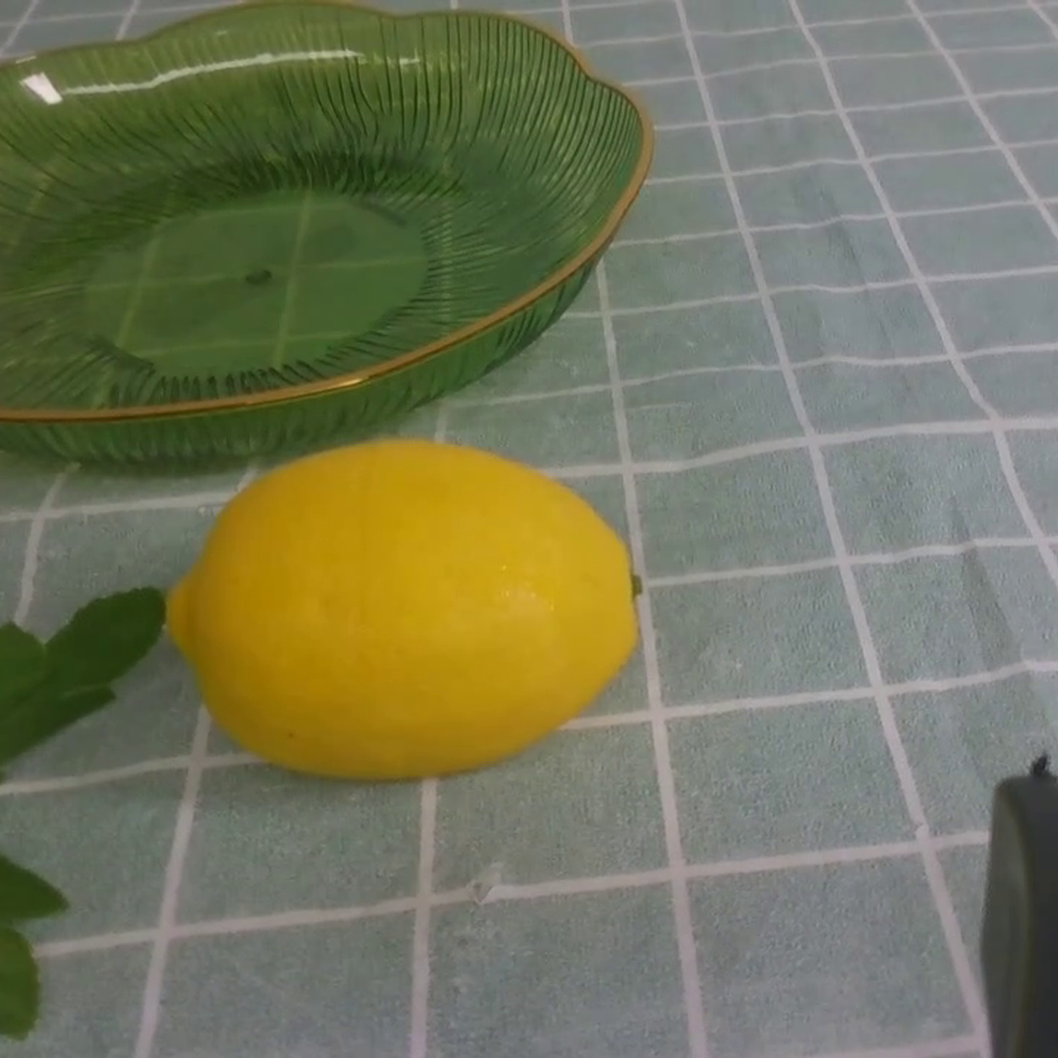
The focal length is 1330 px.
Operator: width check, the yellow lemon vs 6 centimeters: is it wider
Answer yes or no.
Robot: yes
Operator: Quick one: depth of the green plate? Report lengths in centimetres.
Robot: 43.8 centimeters
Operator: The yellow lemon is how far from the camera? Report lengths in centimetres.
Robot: 23.3 centimeters
